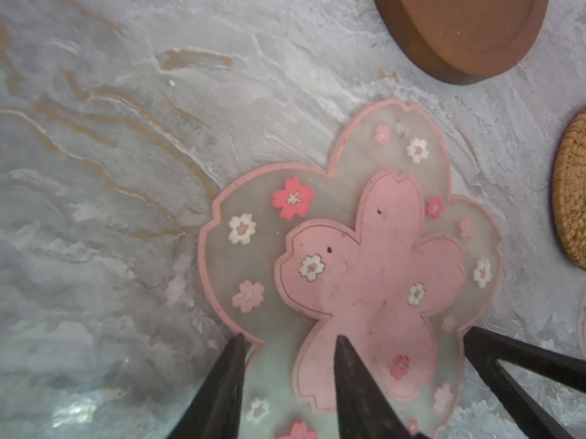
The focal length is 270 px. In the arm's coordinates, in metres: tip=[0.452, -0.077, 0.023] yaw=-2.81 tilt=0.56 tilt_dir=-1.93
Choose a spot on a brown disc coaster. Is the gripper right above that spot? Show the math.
Brown disc coaster: pixel (462, 18)
Where the gripper would land: (283, 338)
Error right in the picture: about 0.083 m
Error up in the picture: about 0.125 m
Picture right, in the arm's axes = (cos(yaw), sin(yaw)) = (cos(-2.81), sin(-2.81)) = (-0.946, -0.326)
Picture up, in the arm's axes = (-sin(yaw), cos(yaw)) = (0.326, -0.946)
Move = error right * picture right + error up * picture up = 0.083 * (-0.946, -0.326) + 0.125 * (0.326, -0.946) = (-0.038, -0.145) m
New position = tip + move = (0.452, -0.077) + (-0.038, -0.145) = (0.414, -0.222) m
Distance to move = sqrt((-0.038)^2 + (-0.145)^2) = 0.150 m
Lined up (within 0.02 m)? 0.150 >= 0.02, so no
